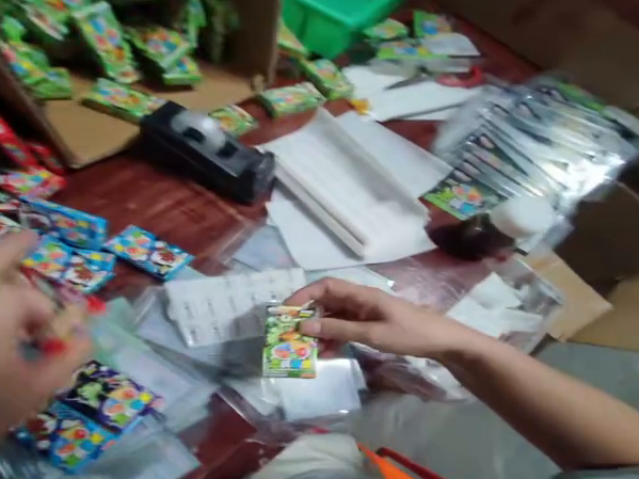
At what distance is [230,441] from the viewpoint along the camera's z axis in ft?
0.922

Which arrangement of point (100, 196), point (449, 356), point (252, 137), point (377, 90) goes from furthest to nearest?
1. point (377, 90)
2. point (252, 137)
3. point (100, 196)
4. point (449, 356)

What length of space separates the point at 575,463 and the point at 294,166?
0.503 m

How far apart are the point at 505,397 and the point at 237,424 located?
24.2 centimetres

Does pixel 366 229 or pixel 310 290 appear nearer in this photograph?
pixel 310 290

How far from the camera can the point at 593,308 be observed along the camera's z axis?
110.5 cm

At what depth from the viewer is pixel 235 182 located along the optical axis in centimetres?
41.4

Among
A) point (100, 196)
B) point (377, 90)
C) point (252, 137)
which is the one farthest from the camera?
point (377, 90)

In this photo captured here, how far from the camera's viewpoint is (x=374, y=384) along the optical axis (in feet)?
2.923

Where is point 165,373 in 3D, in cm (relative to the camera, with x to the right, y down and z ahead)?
(-15.1, 17.0, 29.5)

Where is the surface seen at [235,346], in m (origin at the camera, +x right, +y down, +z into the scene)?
(-0.088, 0.147, 0.330)

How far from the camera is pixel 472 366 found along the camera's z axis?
26.6cm

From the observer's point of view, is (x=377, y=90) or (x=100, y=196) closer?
(x=100, y=196)

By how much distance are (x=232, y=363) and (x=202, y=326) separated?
0.060 m

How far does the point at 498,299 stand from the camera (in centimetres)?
87.2

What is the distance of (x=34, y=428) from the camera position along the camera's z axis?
227mm

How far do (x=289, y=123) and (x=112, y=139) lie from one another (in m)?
0.235

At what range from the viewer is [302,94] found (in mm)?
543

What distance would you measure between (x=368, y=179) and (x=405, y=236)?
0.366 feet

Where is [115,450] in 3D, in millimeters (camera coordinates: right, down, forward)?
(-186, 250, 251)

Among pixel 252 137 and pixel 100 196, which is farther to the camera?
pixel 252 137

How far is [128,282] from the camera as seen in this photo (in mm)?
344

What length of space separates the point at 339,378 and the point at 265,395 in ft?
0.261
